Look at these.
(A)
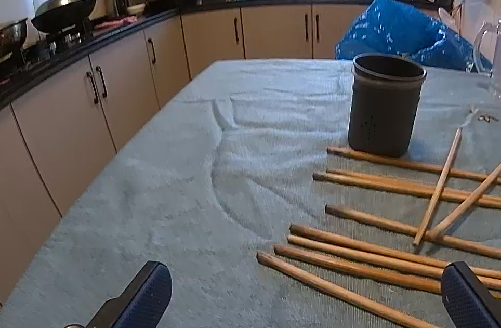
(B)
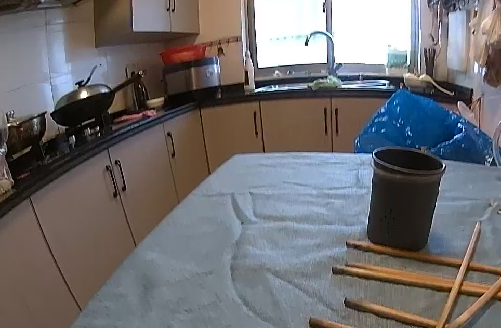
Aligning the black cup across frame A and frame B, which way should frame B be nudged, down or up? Up.
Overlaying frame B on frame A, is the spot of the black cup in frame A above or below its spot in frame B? Above.
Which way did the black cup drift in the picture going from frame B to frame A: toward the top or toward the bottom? Toward the top.
